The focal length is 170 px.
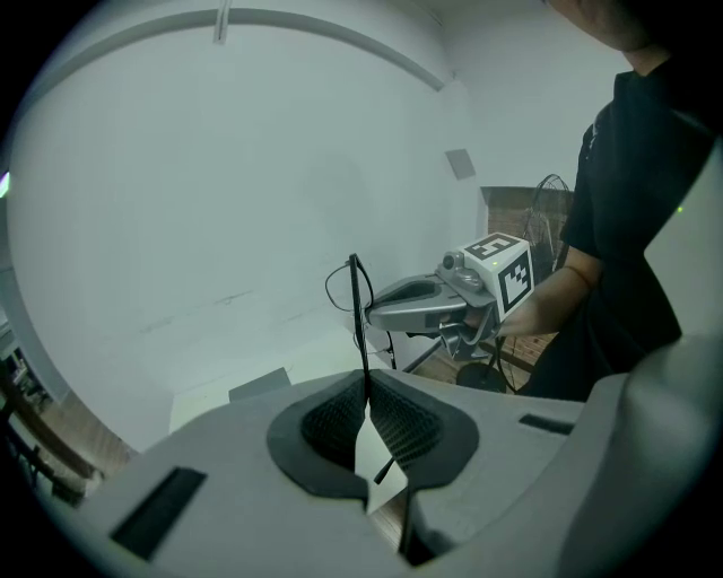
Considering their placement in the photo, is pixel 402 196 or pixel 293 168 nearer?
pixel 293 168

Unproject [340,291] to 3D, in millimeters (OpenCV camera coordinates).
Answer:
(-97, 20, 722)

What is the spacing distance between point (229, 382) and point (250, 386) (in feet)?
0.381

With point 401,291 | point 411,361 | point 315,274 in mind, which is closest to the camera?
point 401,291

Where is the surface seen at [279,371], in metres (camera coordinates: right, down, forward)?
(-0.301, 0.306, 0.541)

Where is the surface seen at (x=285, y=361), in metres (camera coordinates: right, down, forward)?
(-0.305, 0.292, 0.600)

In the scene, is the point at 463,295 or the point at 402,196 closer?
the point at 463,295

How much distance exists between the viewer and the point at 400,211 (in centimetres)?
79.3

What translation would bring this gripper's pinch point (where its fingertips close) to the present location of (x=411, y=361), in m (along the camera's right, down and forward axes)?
(0.364, 0.521, 1.111)

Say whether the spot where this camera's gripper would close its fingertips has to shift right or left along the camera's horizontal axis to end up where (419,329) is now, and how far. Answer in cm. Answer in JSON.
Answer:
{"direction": "right", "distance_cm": 5.2}

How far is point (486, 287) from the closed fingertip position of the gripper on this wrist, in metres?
0.142

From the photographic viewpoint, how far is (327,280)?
67.1cm

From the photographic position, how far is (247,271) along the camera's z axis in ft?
1.616

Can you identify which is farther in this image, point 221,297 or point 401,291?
point 221,297

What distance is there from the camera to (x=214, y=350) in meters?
0.475

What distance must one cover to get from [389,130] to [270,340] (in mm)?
1053

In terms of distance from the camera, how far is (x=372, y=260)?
0.774m

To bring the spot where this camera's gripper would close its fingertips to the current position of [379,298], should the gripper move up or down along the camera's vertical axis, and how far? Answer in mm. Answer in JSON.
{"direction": "up", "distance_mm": 40}

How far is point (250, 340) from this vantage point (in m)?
0.548

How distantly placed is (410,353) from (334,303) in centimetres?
77.7

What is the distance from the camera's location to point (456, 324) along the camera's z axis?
18.1 cm

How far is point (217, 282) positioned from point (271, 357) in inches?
13.96

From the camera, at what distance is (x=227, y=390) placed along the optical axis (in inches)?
18.14

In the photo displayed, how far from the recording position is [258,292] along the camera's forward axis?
1.737ft

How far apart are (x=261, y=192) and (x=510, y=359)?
2.066 metres

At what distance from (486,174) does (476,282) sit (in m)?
1.239

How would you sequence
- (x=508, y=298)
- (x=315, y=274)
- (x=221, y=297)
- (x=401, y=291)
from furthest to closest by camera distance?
1. (x=315, y=274)
2. (x=221, y=297)
3. (x=401, y=291)
4. (x=508, y=298)
